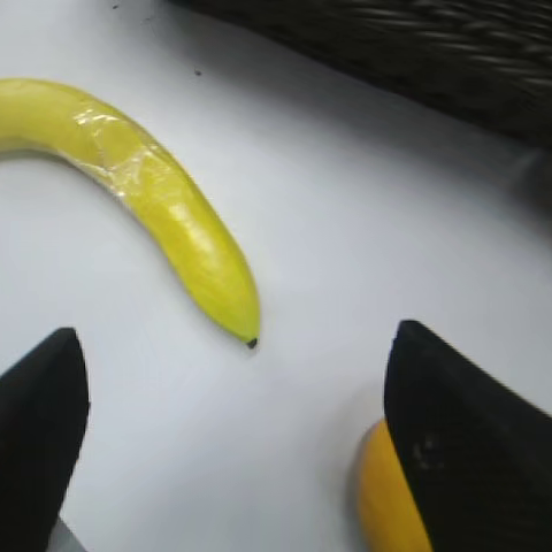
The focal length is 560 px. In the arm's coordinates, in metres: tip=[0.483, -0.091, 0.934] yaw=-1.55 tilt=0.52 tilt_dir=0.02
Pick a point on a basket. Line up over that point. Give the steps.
Basket: at (519, 68)
Going straight down, the gripper lands at: (233, 337)
Gap right in the picture ~ 0.101 m
Gap up in the picture ~ 0.097 m
Picture right, in the arm's axes = (cos(yaw), sin(yaw)) = (cos(-1.55), sin(-1.55)) = (0.021, -1.000)
Picture up, in the arm's axes = (-sin(yaw), cos(yaw)) = (1.000, 0.021)
Move = gap right * picture right + gap up * picture up = 0.101 * (0.021, -1.000) + 0.097 * (1.000, 0.021) = (0.099, -0.099) m
Target = tip + move = (0.483, -0.091) + (0.099, -0.099) = (0.582, -0.190) m
Distance to move = sqrt(0.099**2 + (-0.099)**2) = 0.140 m
Already lined up (within 0.02 m)? 0.140 >= 0.02, so no
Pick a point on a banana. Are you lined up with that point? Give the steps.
Banana: at (7, 114)
Going straight down, the gripper lands at: (233, 337)
Gap right in the picture ~ -0.101 m
Gap up in the picture ~ 0.100 m
Picture right, in the arm's axes = (cos(yaw), sin(yaw)) = (cos(-1.55), sin(-1.55)) = (0.021, -1.000)
Picture up, in the arm's axes = (-sin(yaw), cos(yaw)) = (1.000, 0.021)
Move = gap right * picture right + gap up * picture up = -0.101 * (0.021, -1.000) + 0.100 * (1.000, 0.021) = (0.098, 0.103) m
Target = tip + move = (0.483, -0.091) + (0.098, 0.103) = (0.581, 0.012) m
Distance to move = sqrt(0.098**2 + 0.103**2) = 0.142 m
Lined up (within 0.02 m)? 0.142 >= 0.02, so no
